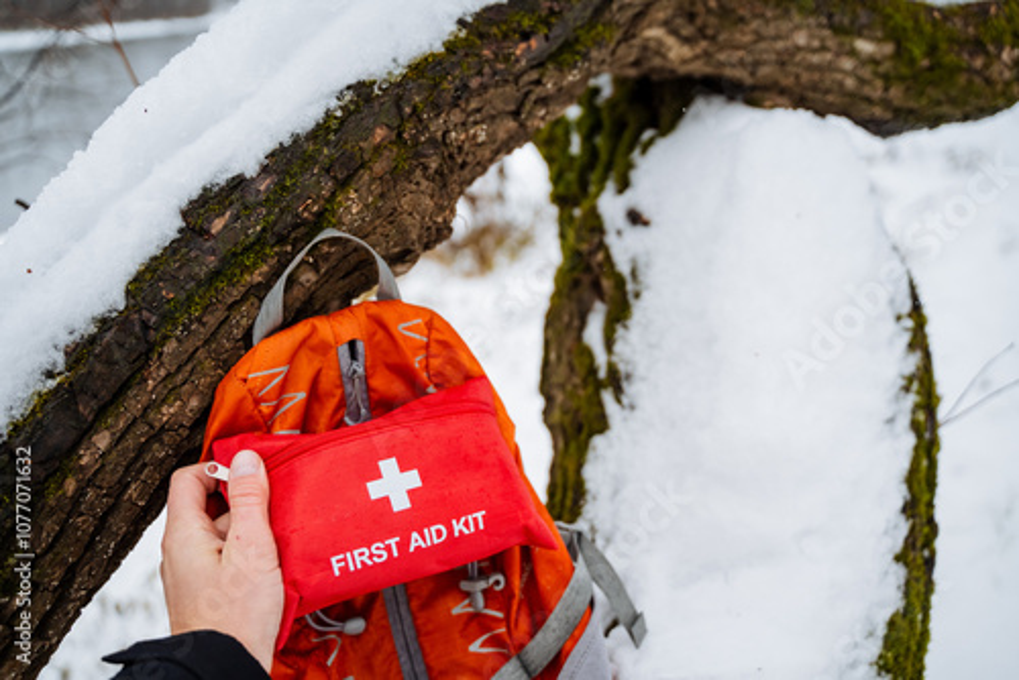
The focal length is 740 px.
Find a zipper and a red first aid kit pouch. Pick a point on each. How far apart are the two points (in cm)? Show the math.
Zipper: at (369, 432), depth ≈ 45.8 cm
Red first aid kit pouch: at (392, 499), depth ≈ 45.0 cm
Difference across the image ≈ 4.2 cm
Depth difference = 45.8 − 45.0 = 0.8 cm
Distance = √(difference across the image² + depth difference²) = √(4.2² + 0.8²) = 4.3 cm
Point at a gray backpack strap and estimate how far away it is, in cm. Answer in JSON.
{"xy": [280, 286], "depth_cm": 47.2}
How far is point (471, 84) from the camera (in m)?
0.545
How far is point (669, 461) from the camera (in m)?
0.653
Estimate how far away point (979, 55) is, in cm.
67.9
